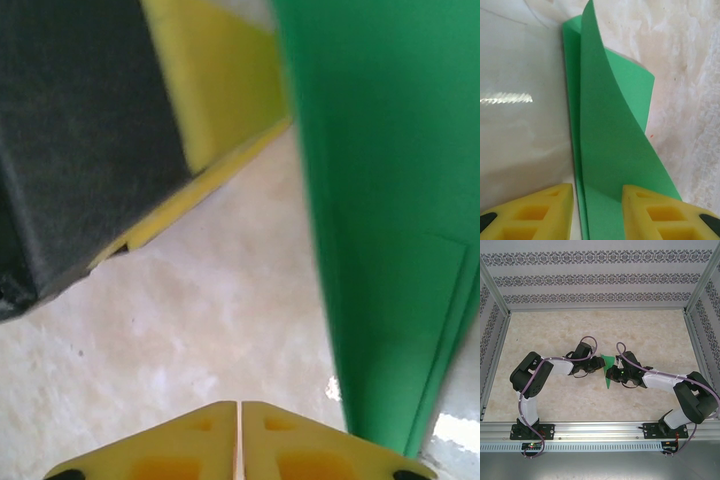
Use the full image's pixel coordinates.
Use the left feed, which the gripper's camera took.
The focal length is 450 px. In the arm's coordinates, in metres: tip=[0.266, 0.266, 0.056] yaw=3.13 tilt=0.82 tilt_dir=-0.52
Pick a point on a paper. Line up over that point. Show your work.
Paper: at (409, 144)
Going straight down, the gripper lands at: (354, 366)
Offset right in the image ≈ 0.015 m
Offset up in the image ≈ 0.060 m
Image right, in the arm's axes = (cos(yaw), sin(yaw)) = (cos(3.13), sin(3.13)) = (-1.000, 0.012)
Image up, in the arm's axes = (-sin(yaw), cos(yaw)) = (-0.012, -1.000)
Move = offset right × image right + offset up × image up = 0.015 × (-1.000, 0.012) + 0.060 × (-0.012, -1.000) = (-0.016, -0.060) m
New position = tip + move = (0.266, 0.266) + (-0.016, -0.060) = (0.250, 0.206) m
Length of the move = √((-0.016)² + (-0.060)²) = 0.062 m
Lined up already (within 0.02 m)? 0.062 ≥ 0.02, so no
